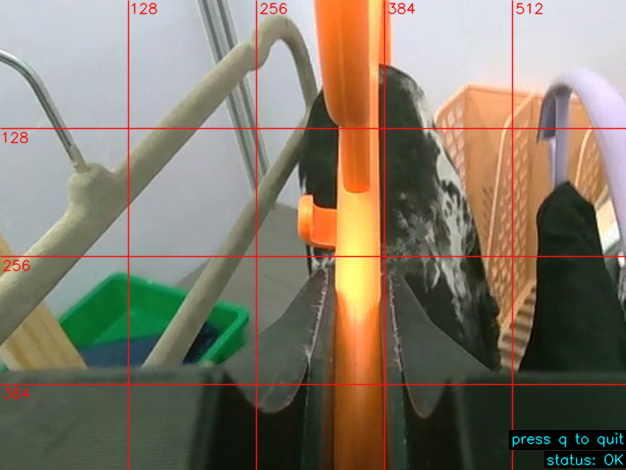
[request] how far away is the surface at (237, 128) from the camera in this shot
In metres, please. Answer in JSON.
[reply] {"result_m": 0.951}
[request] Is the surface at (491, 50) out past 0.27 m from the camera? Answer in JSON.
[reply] {"result": true}
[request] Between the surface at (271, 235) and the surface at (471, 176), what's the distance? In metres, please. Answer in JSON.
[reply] {"result_m": 0.397}
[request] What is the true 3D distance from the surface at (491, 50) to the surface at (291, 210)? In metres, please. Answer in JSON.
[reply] {"result_m": 0.513}
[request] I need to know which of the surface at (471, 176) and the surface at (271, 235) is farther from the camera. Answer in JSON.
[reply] {"result": "surface at (271, 235)"}
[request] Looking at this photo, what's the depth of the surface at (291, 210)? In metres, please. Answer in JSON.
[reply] {"result_m": 1.052}
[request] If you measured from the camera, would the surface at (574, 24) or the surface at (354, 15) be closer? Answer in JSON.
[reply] {"result": "surface at (354, 15)"}
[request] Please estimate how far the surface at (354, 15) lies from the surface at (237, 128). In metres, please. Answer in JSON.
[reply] {"result_m": 0.881}
